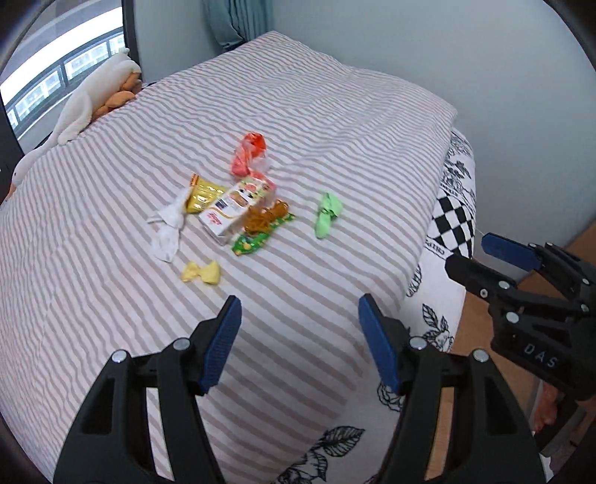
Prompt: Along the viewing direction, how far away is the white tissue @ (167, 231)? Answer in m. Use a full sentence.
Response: The distance between the lens and the white tissue @ (167, 231) is 0.312 m.

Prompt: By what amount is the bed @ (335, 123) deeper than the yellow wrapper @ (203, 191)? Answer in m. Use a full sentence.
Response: The depth of the bed @ (335, 123) exceeds that of the yellow wrapper @ (203, 191) by 0.198 m.

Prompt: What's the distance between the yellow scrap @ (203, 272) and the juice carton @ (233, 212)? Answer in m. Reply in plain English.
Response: Straight-line distance, the yellow scrap @ (203, 272) to the juice carton @ (233, 212): 0.095 m.

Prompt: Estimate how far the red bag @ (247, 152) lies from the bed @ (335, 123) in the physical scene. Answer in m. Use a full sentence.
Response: The distance separating the bed @ (335, 123) and the red bag @ (247, 152) is roughly 0.295 m.

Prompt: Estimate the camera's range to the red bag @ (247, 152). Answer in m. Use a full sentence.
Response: The red bag @ (247, 152) appears at a camera distance of 0.370 m.

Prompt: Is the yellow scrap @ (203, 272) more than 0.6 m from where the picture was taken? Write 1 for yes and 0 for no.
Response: 0

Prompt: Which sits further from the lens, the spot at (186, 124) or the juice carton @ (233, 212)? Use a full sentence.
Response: Seen from the camera, of the juice carton @ (233, 212) and the spot at (186, 124) the further one is the spot at (186, 124).

